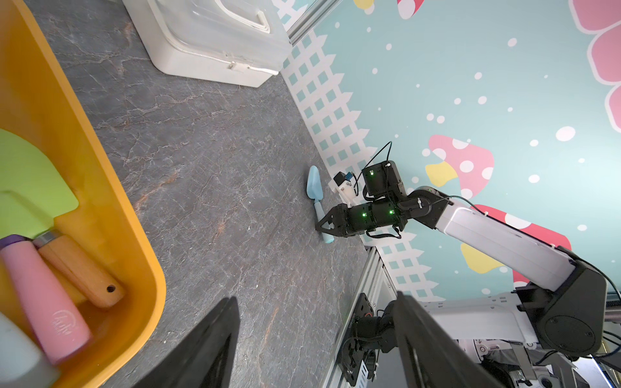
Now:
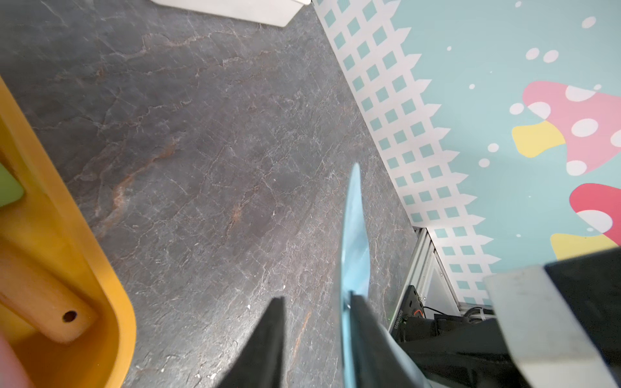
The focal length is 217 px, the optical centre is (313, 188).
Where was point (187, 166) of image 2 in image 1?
[184, 189]
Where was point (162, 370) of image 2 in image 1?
[164, 341]
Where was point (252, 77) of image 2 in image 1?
[233, 125]
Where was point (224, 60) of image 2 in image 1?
[212, 112]
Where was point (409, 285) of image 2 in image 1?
[361, 293]
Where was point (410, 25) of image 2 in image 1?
[353, 90]
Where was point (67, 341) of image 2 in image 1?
[108, 306]
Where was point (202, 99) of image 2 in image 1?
[196, 141]
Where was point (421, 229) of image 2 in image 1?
[371, 247]
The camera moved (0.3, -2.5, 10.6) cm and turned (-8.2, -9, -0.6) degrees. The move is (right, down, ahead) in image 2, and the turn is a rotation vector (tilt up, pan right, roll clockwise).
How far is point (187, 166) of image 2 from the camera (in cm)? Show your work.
Match in image 1: (184, 189)
Lens distortion: small
With the camera's turn undone = (184, 189) rotated by (8.2, 9, 0.6) degrees = (226, 158)
Disparity in x = 226 - 187 = 39 px
Pixels from centre = 226 - 313 = -87 px
Depth = (focal length * move right - pixels from centre * move ahead) / disparity = (217 * 0.3 - (-87) * 10.6) / 39 = (65.1 - (-922.2)) / 39 = 987.3 / 39 = 25.3 cm
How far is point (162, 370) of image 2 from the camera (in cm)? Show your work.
Match in image 1: (164, 341)
Lens distortion: small, but non-square pixels can throw off triangulation
Depth ≈ 19.4 cm
